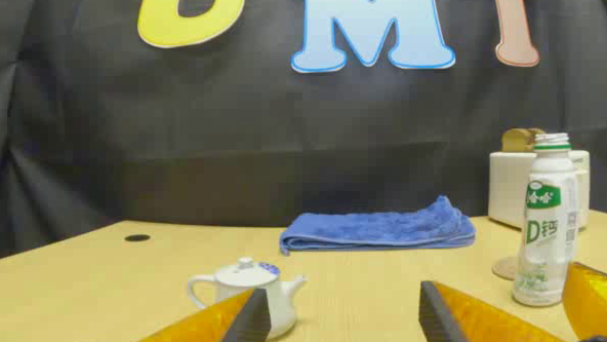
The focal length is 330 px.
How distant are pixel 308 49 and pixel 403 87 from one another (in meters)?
0.238

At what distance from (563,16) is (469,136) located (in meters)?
0.551

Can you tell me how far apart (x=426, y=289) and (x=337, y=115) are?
604mm

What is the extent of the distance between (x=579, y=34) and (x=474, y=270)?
843 mm

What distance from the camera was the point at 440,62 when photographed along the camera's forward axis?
666 millimetres

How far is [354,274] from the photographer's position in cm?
45.1

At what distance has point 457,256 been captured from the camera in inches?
18.69

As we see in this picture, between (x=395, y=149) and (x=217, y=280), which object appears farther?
(x=395, y=149)

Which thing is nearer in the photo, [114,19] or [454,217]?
[454,217]

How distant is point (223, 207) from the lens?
0.751 meters

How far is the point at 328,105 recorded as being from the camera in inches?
27.63

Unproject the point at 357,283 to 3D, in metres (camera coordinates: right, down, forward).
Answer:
(0.070, 0.175, 0.418)

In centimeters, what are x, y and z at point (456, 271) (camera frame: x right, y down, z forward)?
(21.5, 16.7, 41.2)

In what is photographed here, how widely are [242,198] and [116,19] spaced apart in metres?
0.683

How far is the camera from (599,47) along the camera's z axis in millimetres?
601

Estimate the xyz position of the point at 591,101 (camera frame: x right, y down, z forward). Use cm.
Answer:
(79.1, -20.8, 62.6)

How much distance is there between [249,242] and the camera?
0.635m

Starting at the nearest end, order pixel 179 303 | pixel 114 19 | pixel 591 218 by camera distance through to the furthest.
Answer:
pixel 179 303
pixel 591 218
pixel 114 19

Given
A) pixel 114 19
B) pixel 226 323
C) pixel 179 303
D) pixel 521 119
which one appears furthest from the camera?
pixel 114 19

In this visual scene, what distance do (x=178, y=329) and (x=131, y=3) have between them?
38.49 inches

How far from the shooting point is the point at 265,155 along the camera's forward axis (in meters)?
0.723

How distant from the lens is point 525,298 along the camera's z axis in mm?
271

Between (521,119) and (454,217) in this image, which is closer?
(454,217)
